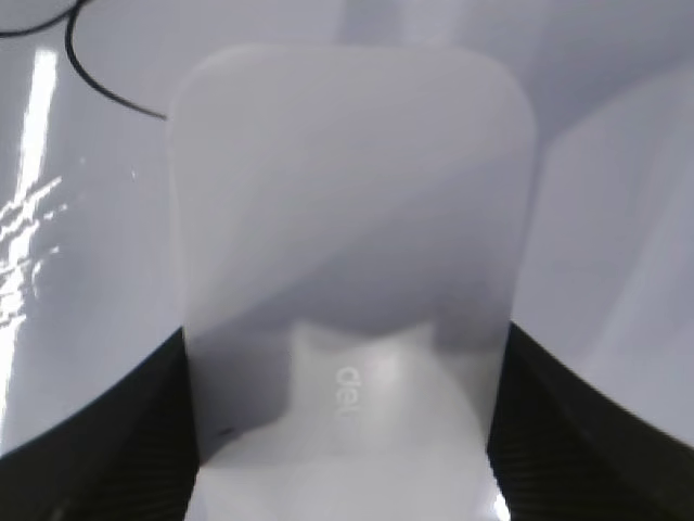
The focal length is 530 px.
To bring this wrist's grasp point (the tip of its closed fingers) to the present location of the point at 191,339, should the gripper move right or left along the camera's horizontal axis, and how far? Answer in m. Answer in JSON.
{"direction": "left", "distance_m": 0.029}

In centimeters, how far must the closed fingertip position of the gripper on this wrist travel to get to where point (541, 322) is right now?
10.9

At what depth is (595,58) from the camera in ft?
0.574

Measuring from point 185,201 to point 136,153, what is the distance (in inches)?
4.85

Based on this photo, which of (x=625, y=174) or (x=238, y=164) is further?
(x=625, y=174)

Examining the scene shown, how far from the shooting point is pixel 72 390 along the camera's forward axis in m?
0.230

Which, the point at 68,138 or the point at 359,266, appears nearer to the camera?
the point at 359,266

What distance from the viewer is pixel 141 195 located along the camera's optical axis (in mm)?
203

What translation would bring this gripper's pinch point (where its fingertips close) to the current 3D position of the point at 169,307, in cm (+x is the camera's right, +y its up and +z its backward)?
(-7.1, -0.1, -9.4)

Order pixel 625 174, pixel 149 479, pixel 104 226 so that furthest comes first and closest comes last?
1. pixel 104 226
2. pixel 625 174
3. pixel 149 479

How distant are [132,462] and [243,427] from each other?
0.032 meters

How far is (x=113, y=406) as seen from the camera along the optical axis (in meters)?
0.083

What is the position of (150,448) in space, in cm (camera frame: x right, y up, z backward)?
(-3.0, -3.2, -8.2)

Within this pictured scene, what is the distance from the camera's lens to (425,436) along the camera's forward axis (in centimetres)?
10.6

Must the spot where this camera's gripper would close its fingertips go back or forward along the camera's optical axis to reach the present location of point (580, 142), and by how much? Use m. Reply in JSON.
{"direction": "forward", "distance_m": 0.061}

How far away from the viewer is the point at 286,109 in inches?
3.47

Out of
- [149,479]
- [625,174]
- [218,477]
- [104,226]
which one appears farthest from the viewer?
[104,226]

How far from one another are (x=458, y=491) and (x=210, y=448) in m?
0.052

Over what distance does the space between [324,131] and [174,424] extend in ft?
0.185

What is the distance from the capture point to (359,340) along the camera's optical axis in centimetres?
9.9

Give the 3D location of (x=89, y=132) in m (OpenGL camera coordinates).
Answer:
(-0.096, 0.040, -0.199)

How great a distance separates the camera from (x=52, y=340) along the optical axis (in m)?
0.224

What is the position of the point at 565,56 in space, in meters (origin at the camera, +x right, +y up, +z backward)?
(0.071, 0.060, -0.176)

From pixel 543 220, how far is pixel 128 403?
0.153m

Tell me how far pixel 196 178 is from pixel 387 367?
4.9 centimetres

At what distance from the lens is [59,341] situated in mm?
224

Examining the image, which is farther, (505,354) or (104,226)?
(104,226)
